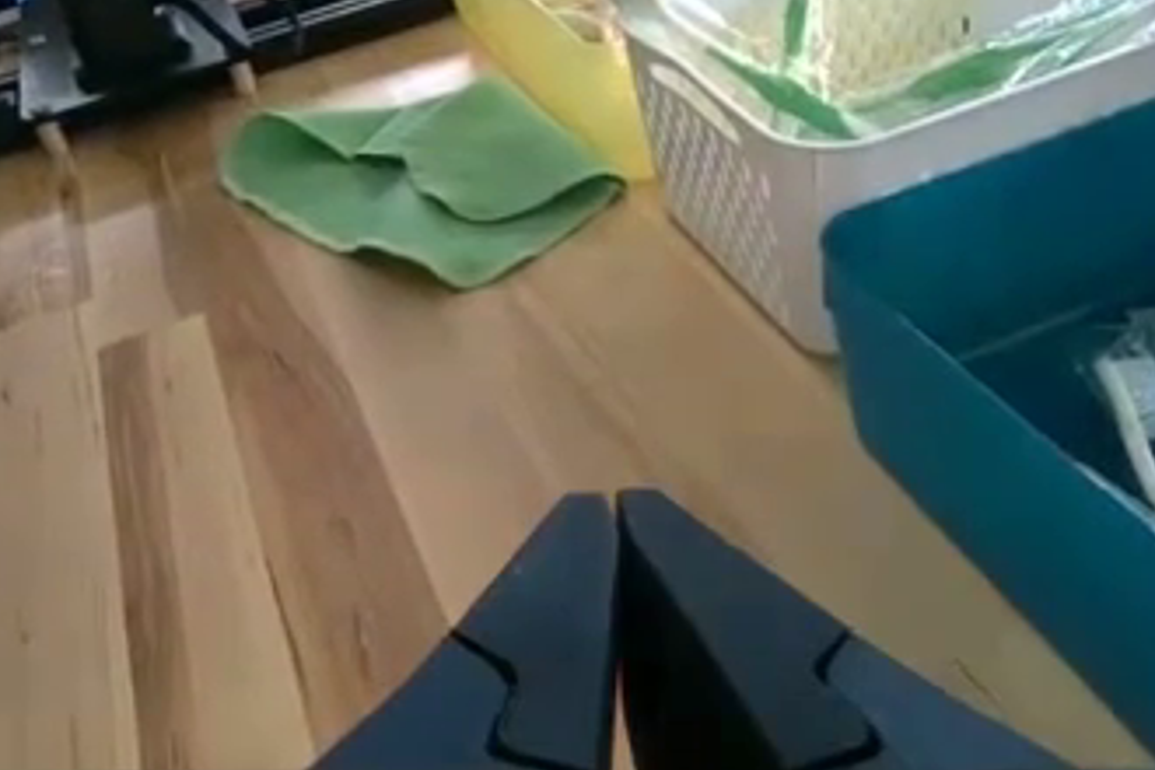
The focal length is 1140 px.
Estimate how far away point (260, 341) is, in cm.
43.8
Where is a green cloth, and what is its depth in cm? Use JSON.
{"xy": [453, 180], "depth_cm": 49.1}
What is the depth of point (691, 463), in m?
0.35
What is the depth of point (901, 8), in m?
0.46
